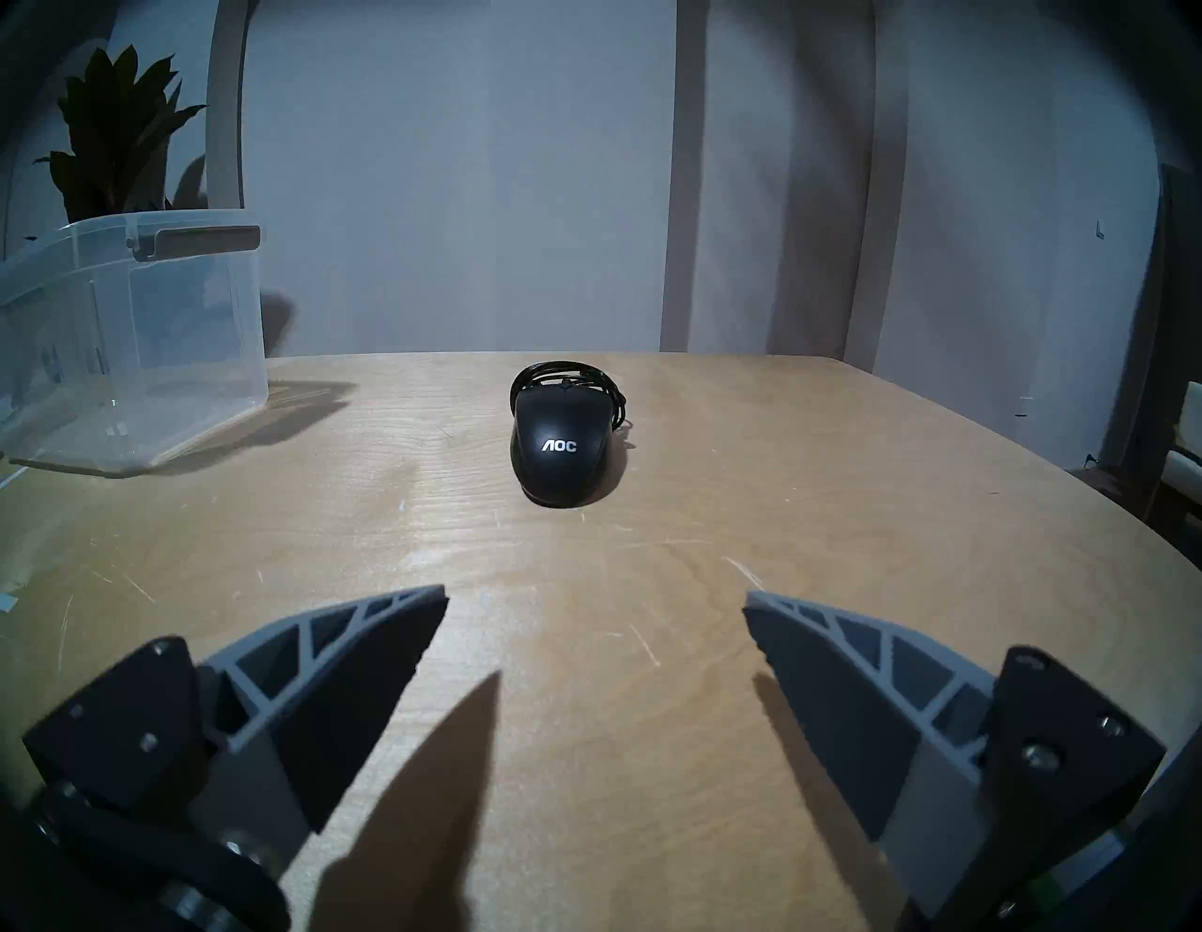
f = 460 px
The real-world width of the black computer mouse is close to 2.1 inches.
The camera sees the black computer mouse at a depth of 9.7 inches.
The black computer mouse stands 1.7 inches high.
